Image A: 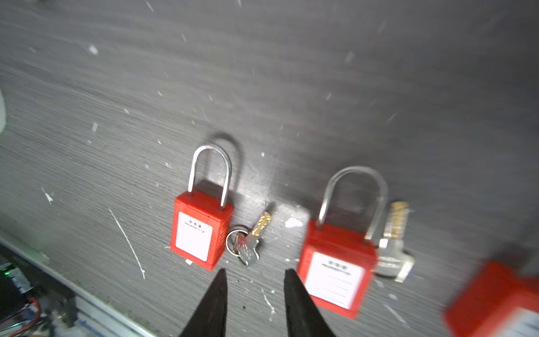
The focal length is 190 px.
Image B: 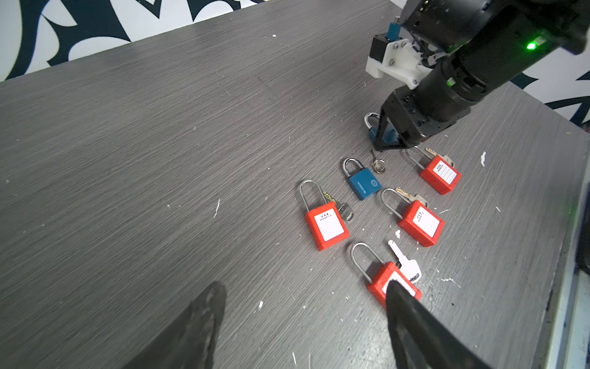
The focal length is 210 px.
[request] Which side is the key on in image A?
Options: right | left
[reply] right
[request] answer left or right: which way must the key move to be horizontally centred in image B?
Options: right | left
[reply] left
